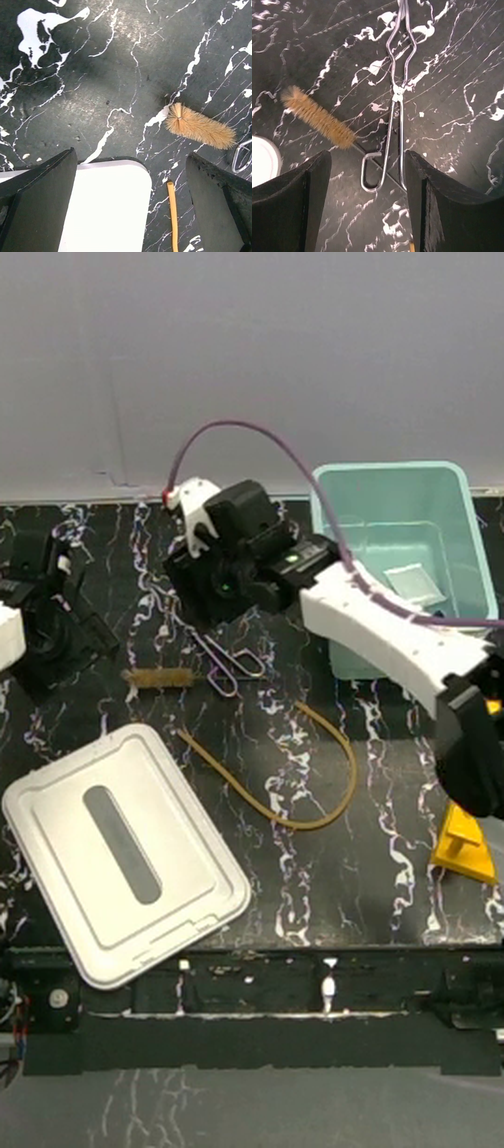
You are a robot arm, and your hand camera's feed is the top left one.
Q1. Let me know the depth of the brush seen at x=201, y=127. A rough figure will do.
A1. about 21cm

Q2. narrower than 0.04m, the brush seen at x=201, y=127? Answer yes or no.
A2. yes

